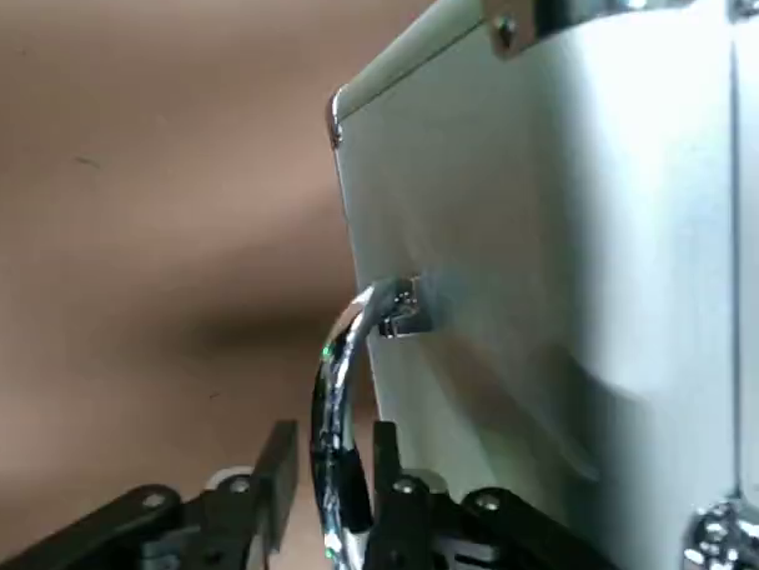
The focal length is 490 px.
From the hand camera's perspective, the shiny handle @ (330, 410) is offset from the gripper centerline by 0.016 m up.
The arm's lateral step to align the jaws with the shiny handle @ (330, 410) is 0.001 m to the left.
